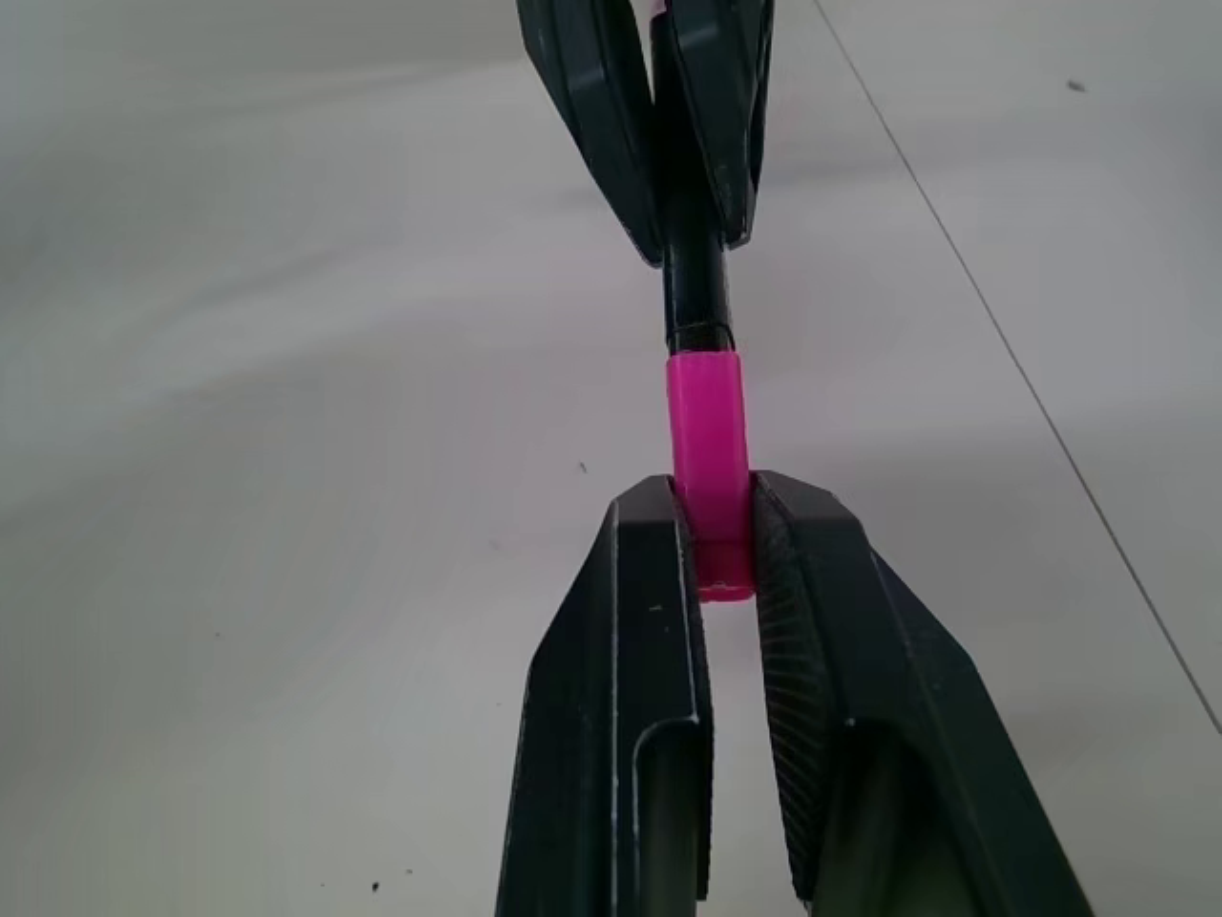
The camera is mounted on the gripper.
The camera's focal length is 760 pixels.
Q: Taking the camera as the origin, where is the black barrel? Express it as x, y, z in millimetres along x right, y down, z forward.
A: 14, -21, 106
